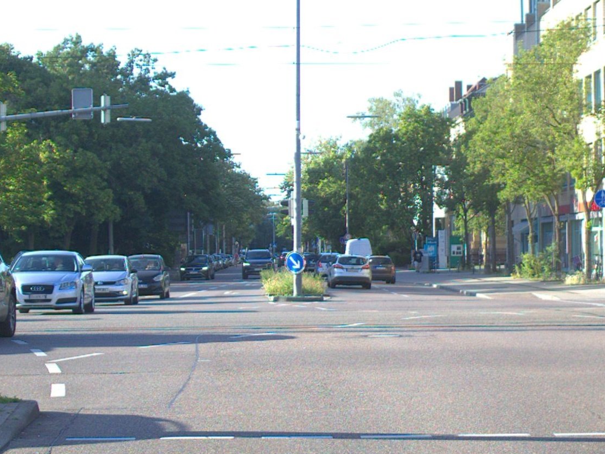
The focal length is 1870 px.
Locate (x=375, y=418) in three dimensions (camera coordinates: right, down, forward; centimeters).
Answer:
(57, 150, 1476)

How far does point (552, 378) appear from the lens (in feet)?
59.6

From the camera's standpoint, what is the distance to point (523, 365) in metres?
19.7

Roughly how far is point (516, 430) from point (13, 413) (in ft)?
12.8

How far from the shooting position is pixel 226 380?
18.6 metres

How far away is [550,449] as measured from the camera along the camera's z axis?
41.8 ft

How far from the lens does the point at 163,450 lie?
42.4 ft

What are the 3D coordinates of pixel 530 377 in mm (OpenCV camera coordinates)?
(2243, 1468, 18343)

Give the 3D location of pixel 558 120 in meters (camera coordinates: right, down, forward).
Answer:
(10.63, -4.38, 77.48)

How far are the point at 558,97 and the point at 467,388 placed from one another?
60.5 metres

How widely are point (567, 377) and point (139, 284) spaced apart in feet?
118

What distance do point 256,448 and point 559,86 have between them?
66788 millimetres

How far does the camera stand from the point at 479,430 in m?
13.9

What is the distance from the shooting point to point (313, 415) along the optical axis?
1500 centimetres

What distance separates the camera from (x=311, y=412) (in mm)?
15291

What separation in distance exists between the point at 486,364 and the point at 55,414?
19.6ft

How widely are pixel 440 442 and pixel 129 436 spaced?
7.45 ft

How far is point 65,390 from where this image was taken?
17.6 meters
